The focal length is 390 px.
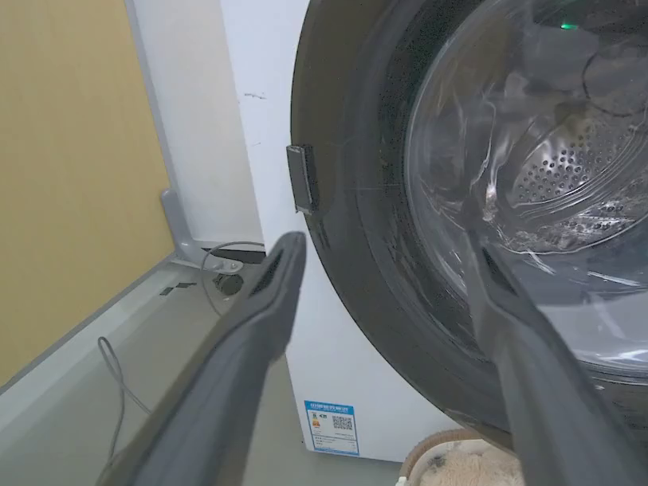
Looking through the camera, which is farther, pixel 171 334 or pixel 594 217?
pixel 171 334

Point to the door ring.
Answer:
[347,182]

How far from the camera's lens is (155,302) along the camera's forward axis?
1.098m

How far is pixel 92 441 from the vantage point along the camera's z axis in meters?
0.742

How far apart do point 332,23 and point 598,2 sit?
205mm

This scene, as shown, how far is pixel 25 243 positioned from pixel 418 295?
741 mm

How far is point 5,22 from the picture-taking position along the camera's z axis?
683 millimetres

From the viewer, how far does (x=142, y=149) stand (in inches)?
39.47

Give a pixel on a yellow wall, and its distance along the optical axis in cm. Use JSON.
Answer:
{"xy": [5, 143], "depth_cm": 71.9}

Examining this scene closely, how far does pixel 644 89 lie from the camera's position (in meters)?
0.285

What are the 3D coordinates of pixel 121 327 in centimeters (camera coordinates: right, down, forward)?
(-47.0, 19.6, 101.3)

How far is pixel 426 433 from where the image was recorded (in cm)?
51.4

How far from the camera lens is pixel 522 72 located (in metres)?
0.309

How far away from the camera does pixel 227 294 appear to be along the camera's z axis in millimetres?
1076

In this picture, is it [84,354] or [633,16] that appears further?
[84,354]

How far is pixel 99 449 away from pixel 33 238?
39.1 cm

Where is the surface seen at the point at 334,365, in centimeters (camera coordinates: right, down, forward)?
(1.3, 15.2, 49.8)

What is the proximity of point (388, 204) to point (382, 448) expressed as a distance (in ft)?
1.255

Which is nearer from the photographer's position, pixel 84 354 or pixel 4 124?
pixel 4 124
